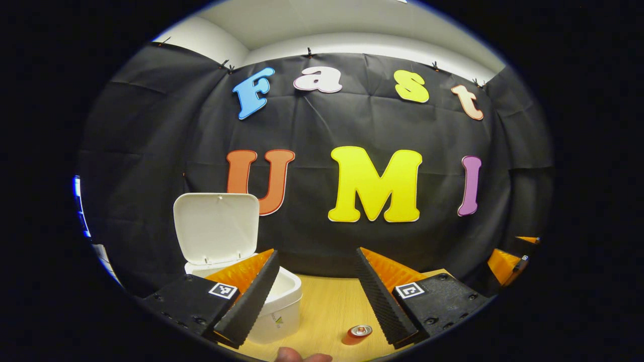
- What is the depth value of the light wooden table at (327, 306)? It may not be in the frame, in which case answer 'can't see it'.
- 16.3 inches
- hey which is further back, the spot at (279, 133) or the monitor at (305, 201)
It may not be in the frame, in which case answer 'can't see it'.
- can't see it
